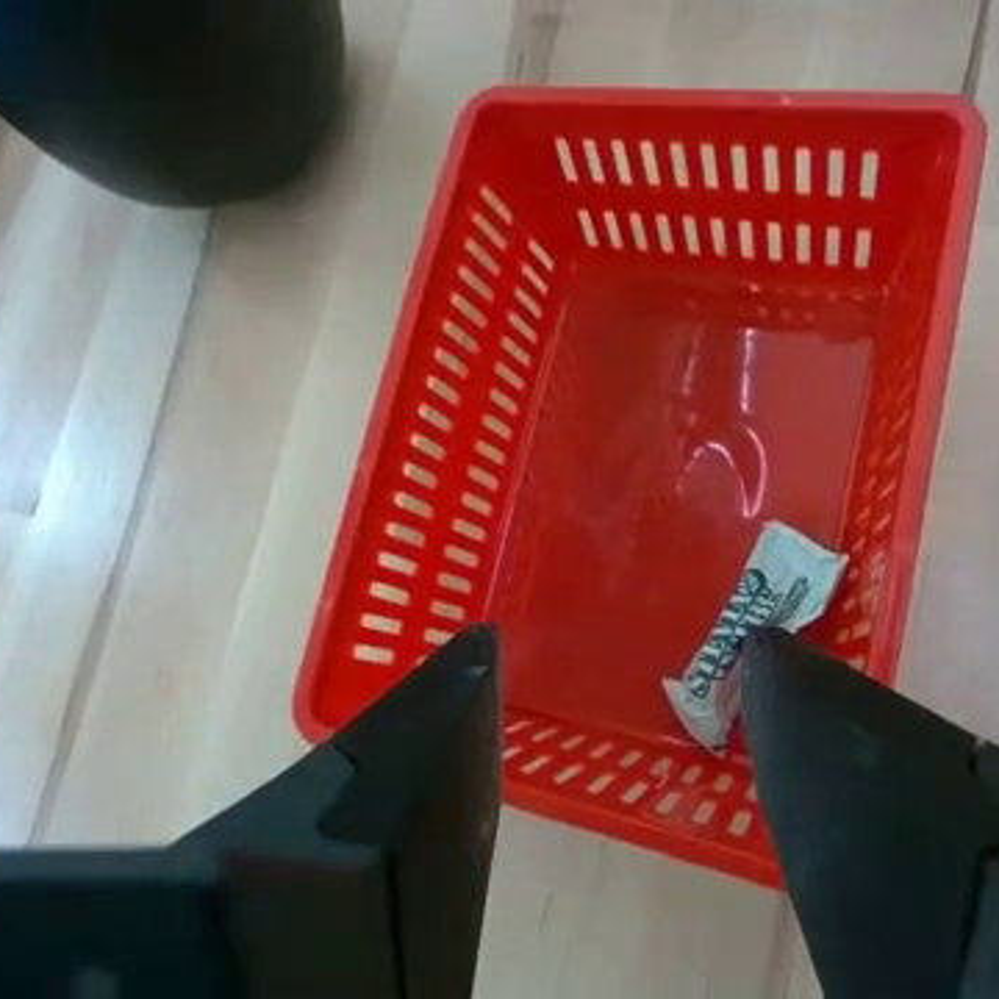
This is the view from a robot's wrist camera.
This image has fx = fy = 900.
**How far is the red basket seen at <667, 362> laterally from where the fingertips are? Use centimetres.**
right 2.2

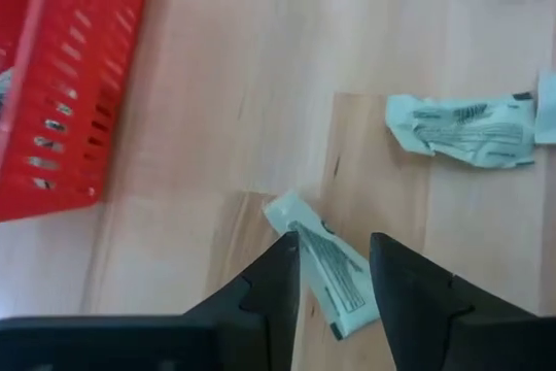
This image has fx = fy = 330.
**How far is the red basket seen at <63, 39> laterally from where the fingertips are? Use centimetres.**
left 9.4

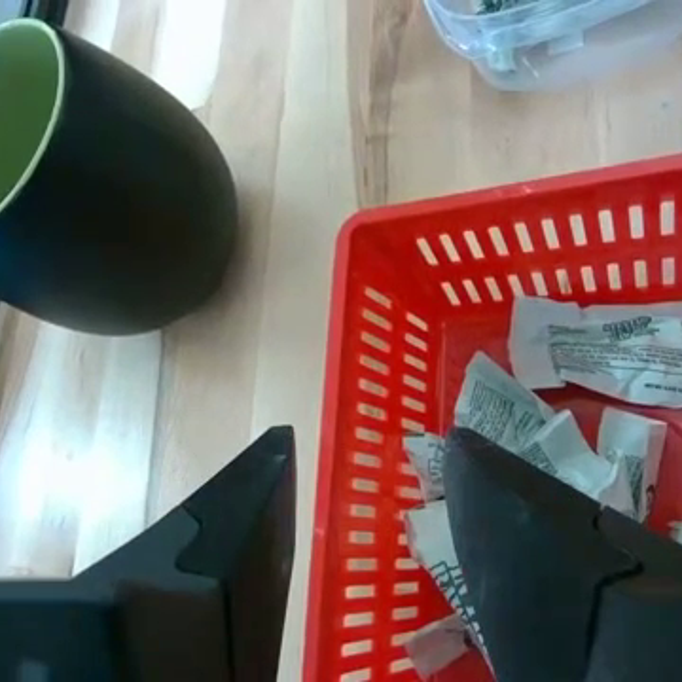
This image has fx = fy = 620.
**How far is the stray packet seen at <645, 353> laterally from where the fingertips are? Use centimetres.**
right 8.4

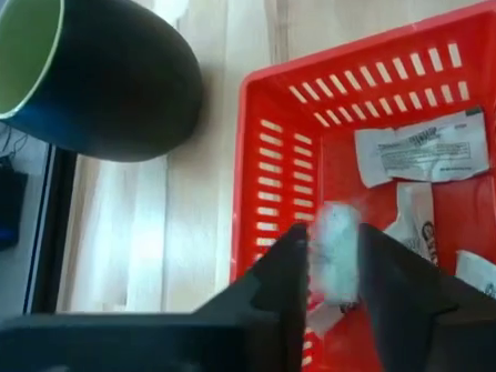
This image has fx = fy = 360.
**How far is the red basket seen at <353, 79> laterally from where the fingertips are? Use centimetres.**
right 1.3

